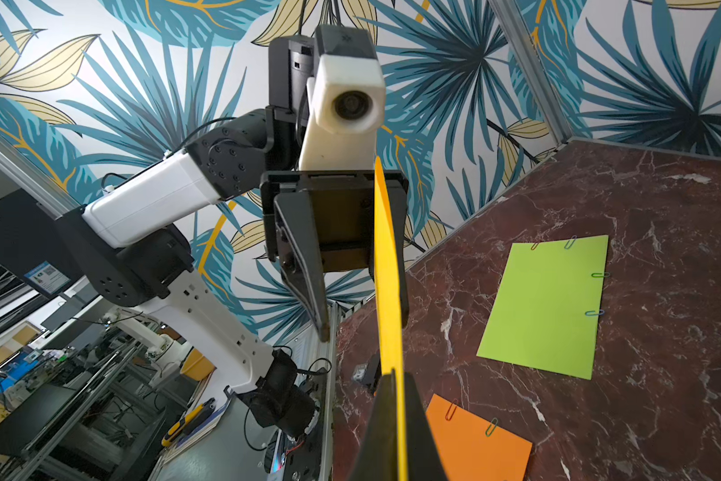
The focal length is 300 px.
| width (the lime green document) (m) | 0.145 |
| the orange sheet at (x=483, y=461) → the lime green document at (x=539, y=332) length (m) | 0.163 |
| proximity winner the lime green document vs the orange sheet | orange sheet |
